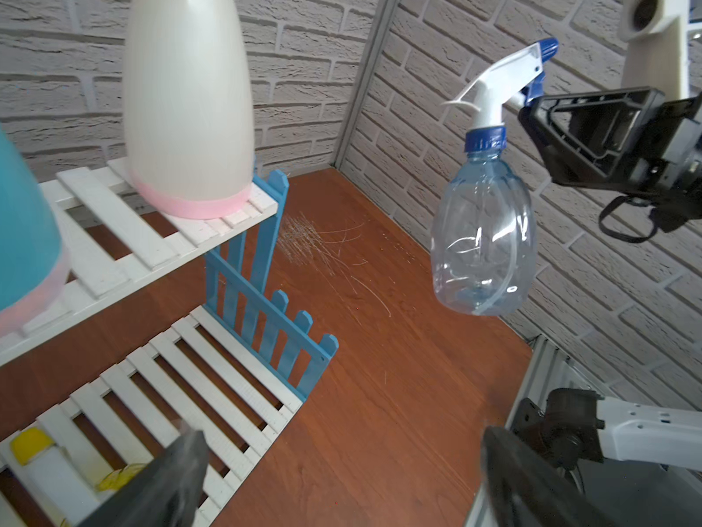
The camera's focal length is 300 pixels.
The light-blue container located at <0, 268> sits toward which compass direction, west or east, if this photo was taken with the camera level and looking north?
west

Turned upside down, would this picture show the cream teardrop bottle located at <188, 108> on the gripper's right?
yes

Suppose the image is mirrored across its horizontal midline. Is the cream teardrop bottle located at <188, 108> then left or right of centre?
left

